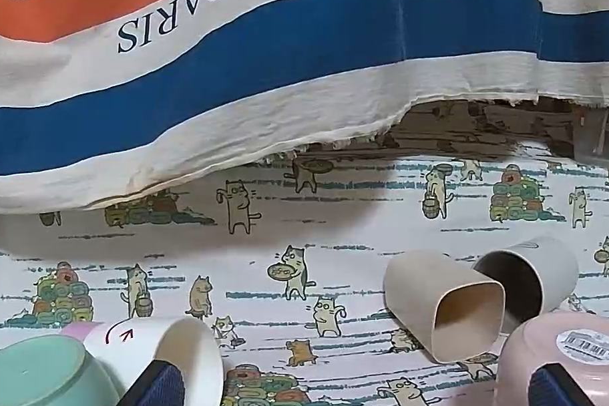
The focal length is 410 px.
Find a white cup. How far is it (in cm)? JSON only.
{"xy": [527, 295], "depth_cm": 40.2}
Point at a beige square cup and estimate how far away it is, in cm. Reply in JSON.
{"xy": [427, 310], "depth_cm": 31.6}
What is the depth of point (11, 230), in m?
0.321
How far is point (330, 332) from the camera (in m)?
0.376
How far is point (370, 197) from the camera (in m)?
0.399
